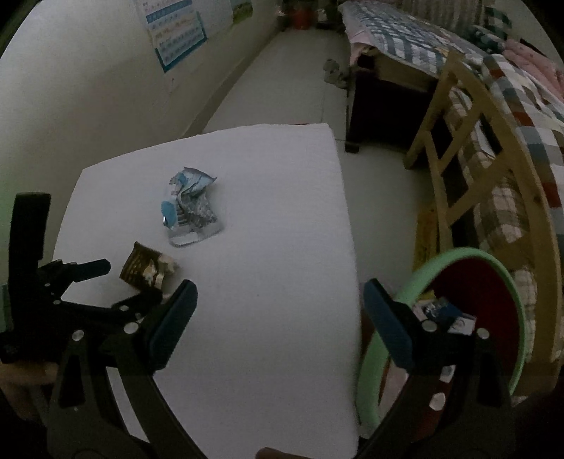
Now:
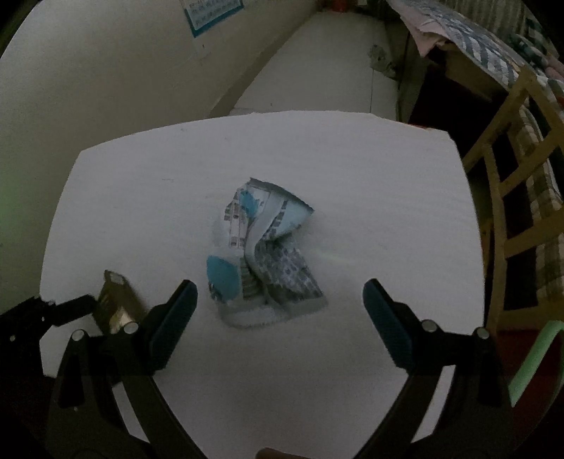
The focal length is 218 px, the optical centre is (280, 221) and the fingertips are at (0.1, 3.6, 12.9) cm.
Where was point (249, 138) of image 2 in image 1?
[192, 150]
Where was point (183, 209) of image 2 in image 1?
[154, 192]
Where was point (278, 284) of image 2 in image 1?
[193, 212]
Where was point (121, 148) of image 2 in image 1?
[114, 164]
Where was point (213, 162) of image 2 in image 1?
[171, 166]
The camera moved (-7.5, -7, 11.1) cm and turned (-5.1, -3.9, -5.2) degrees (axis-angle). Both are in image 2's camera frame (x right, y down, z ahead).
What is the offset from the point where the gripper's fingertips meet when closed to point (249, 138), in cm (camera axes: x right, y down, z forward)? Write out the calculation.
In image 1: (192, 150)
Lens distortion: too large to triangulate
Depth ≈ 18.2 cm
Right of the camera ≈ -2.7 cm
Down from the camera ≈ -7.4 cm
Offset = (right, down, depth) - fingertips = (-2.7, -7.4, 18.2) - (0.1, 3.6, 12.9) = (-2.8, -11.0, 5.3) cm
If I closed now, would that point be between the fingertips? no
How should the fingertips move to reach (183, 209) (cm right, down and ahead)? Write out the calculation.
In image 1: (154, 192)
Lens distortion: too large to triangulate
Depth ≈ 16.5 cm
Right of the camera ≈ -7.9 cm
Down from the camera ≈ -1.0 cm
Offset = (right, down, depth) - fingertips = (-7.9, -1.0, 16.5) - (0.1, 3.6, 12.9) = (-8.0, -4.6, 3.6) cm
If I closed now, would that point be between the fingertips? no
